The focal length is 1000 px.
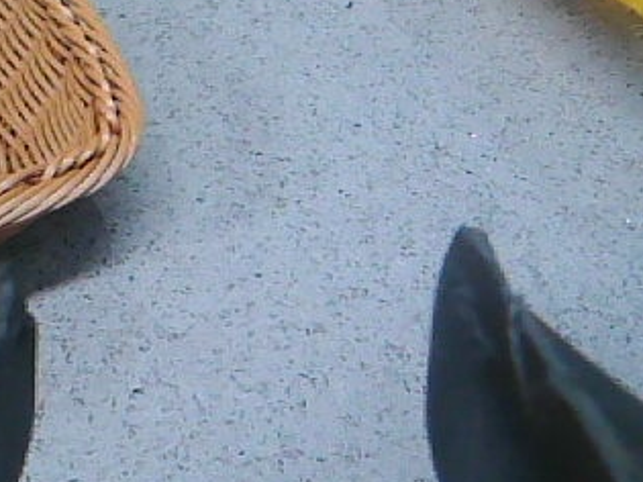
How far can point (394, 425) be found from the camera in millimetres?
335

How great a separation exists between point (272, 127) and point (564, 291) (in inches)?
5.06

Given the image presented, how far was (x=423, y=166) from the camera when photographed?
404 millimetres

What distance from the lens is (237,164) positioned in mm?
392

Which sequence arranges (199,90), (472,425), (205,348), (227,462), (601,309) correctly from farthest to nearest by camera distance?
(199,90) → (601,309) → (205,348) → (227,462) → (472,425)

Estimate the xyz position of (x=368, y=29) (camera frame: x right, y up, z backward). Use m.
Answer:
(0.022, 0.096, -0.451)

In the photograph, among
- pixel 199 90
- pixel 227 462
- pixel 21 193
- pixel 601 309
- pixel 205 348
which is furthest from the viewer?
pixel 199 90

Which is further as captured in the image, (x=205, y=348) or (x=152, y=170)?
(x=152, y=170)

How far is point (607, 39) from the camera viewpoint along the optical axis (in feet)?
1.52

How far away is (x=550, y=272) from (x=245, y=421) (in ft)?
0.42

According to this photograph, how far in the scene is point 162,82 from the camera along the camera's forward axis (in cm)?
41.4

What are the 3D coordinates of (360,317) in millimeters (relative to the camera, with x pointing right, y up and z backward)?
(13, -26, -358)

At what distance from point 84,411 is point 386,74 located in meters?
0.20

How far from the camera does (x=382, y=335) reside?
35.4 centimetres

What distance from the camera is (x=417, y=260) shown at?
376 millimetres

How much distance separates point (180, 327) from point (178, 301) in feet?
0.03

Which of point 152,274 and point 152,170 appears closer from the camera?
point 152,274

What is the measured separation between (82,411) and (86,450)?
13mm

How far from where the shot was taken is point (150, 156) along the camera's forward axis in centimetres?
38.9

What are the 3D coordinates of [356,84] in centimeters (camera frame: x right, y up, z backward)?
(1.5, 6.7, -42.8)

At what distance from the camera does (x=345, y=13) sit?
1.496 feet

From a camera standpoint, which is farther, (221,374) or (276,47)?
(276,47)

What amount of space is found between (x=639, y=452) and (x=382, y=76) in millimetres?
361
